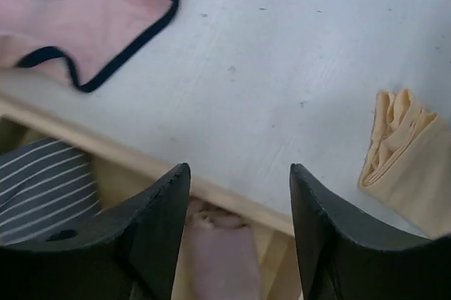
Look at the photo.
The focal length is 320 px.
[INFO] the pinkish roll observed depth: 21.3 centimetres
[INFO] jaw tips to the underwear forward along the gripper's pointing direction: 8.7 centimetres
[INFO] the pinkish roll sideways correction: Left by 1.4 centimetres
